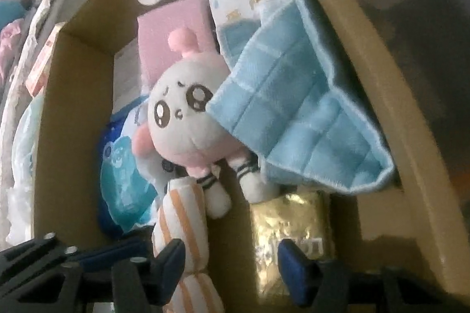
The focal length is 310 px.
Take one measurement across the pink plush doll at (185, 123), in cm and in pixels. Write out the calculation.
Physical span: about 12.1 cm
Opposite edges: (164, 72), (224, 215)
Apparent span = sqrt((224 - 164)^2 + (215 - 72)^2) = 155 px
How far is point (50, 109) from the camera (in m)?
0.28
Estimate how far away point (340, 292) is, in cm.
7.5
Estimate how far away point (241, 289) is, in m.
0.23
